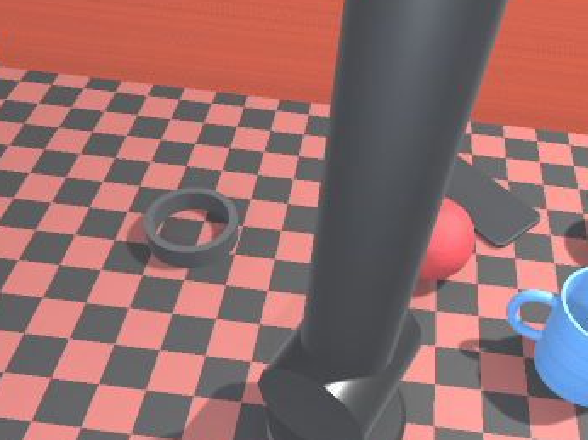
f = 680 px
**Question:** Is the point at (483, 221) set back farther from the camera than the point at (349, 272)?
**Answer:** yes

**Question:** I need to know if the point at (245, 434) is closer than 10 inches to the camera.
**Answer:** no

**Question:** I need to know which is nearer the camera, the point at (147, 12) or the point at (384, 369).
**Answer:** the point at (384, 369)

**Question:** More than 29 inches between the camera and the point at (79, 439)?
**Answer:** no

